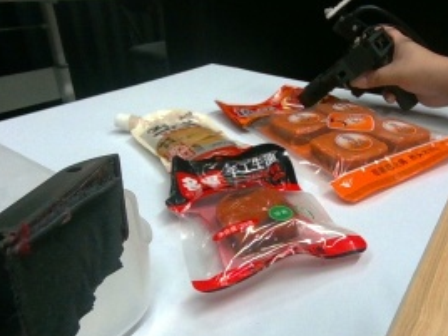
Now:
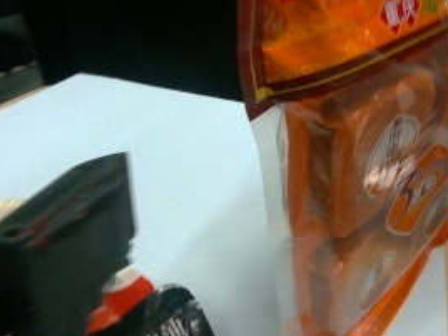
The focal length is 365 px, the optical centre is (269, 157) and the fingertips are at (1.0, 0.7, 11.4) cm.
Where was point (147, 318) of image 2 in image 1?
[256, 152]
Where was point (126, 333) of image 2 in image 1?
[243, 156]
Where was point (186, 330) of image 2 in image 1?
[277, 158]
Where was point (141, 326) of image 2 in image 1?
[252, 154]
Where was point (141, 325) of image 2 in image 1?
[252, 154]
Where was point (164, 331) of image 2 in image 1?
[265, 158]
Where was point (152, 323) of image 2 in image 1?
[258, 154]
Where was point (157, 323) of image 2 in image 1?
[261, 154]
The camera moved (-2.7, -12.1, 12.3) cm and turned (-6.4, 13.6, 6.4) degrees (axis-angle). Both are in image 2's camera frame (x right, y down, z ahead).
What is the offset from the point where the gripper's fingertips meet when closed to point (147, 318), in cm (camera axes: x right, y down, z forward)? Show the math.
Same point in image 1: (256, 152)
Lens distortion: small
Corrected for the turn = (256, 152) rotated by (6.4, -13.6, -6.4) degrees = (164, 116)
Parallax in y = 116 - 318 = -202 px
Pixels from centre = 116 - 157 = -41 px
Depth = (focal length × move down - pixels from centre × move ahead) / parallax = (365 × (-12.1) - (-41) × 12.3) / (-202) = (-4416.5 - (-504.3)) / (-202) = -3912.2 / (-202) = 19.4 cm
Right of the camera = (x - centre x) × depth / focal length = (147 - 269) × 19.4 / 365 = -6.5 cm
Down from the camera = (y - centre y) × depth / focal length = (318 - 157) × 19.4 / 365 = 8.6 cm
Offset = (right, down, depth) - fingertips = (-6.5, 8.6, 19.4) - (1.0, 0.7, 11.4) = (-7.5, 7.9, 8.0) cm
Between the fingers? no
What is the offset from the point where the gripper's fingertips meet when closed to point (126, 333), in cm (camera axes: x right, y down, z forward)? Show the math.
Same point in image 1: (243, 156)
Lens distortion: small
Corrected for the turn = (243, 156) rotated by (6.4, -13.6, -6.4) degrees = (150, 122)
Parallax in y = 122 - 333 = -211 px
Pixels from centre = 122 - 157 = -35 px
Depth = (focal length × move down - pixels from centre × move ahead) / parallax = (365 × (-12.1) - (-35) × 12.3) / (-211) = (-4416.5 - (-430.5)) / (-211) = -3986 / (-211) = 18.9 cm
Right of the camera = (x - centre x) × depth / focal length = (126 - 269) × 18.9 / 365 = -7.4 cm
Down from the camera = (y - centre y) × depth / focal length = (333 - 157) × 18.9 / 365 = 9.1 cm
Offset = (right, down, depth) - fingertips = (-7.4, 9.1, 18.9) - (1.0, 0.7, 11.4) = (-8.4, 8.4, 7.5) cm
Between the fingers? no
